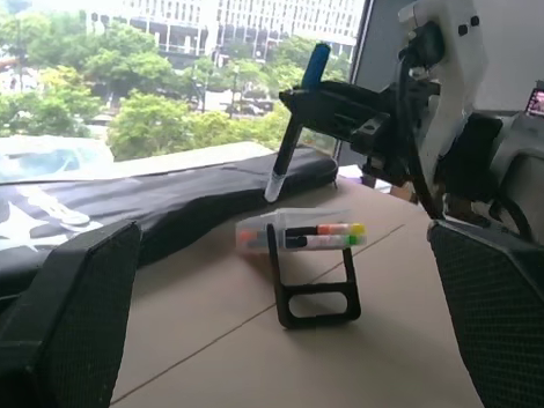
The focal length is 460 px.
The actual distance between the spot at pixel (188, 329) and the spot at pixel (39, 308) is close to 30 cm.
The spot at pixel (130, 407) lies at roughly 28 cm from the camera.
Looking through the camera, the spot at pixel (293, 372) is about 33 cm away.
